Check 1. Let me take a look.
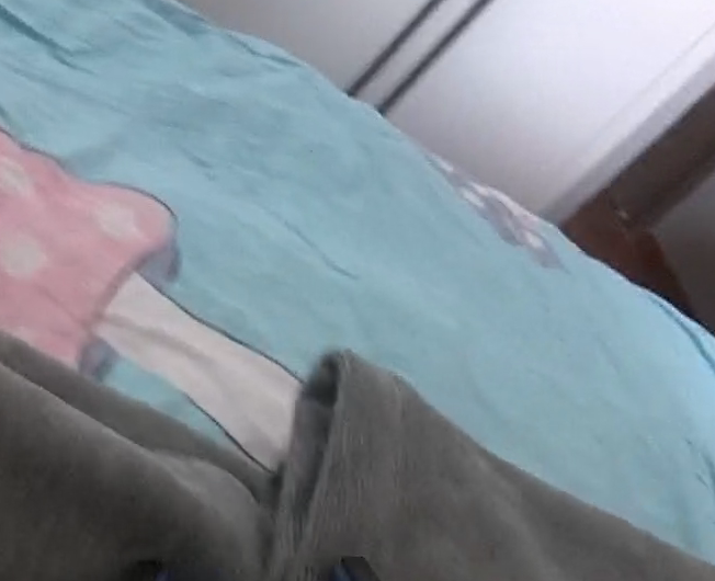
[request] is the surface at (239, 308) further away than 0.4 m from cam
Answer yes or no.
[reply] No
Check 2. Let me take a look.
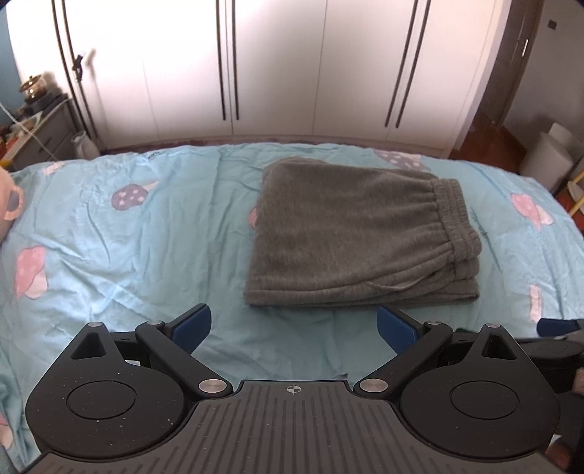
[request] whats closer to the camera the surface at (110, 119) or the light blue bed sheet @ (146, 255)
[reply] The light blue bed sheet @ (146, 255)
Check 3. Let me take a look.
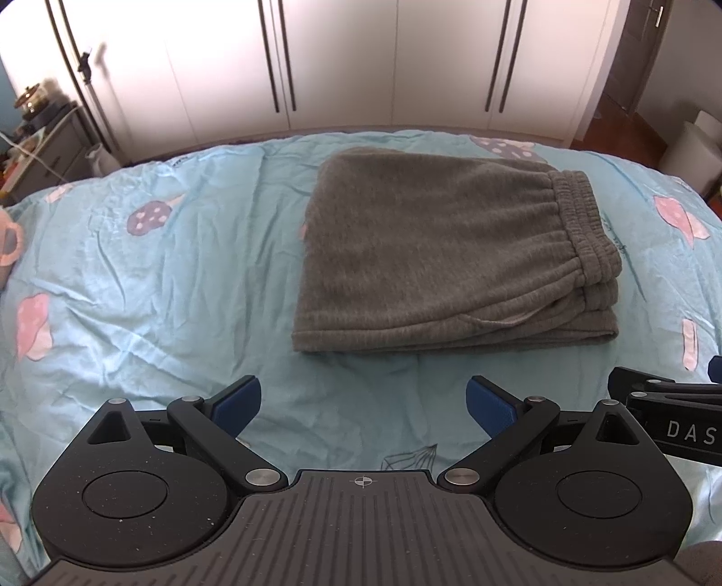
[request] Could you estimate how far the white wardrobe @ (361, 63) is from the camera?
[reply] Roughly 1.001 m
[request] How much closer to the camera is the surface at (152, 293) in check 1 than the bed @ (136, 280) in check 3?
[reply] 0.124 m
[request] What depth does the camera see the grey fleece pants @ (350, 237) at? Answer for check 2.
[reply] Roughly 0.377 m
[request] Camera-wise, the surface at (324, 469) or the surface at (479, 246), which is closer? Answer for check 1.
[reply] The surface at (324, 469)
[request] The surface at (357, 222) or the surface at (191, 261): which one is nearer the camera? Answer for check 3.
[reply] The surface at (357, 222)
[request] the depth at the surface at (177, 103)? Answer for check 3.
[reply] Roughly 1.019 m
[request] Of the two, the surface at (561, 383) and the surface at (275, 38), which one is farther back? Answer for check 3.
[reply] The surface at (275, 38)
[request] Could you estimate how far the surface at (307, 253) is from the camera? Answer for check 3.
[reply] Roughly 0.307 m
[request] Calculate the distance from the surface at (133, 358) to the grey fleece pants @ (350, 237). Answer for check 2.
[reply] Roughly 0.330 m
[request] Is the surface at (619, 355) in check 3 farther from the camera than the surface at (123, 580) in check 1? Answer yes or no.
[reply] Yes
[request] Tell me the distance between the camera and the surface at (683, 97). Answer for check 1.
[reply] Roughly 1.506 m
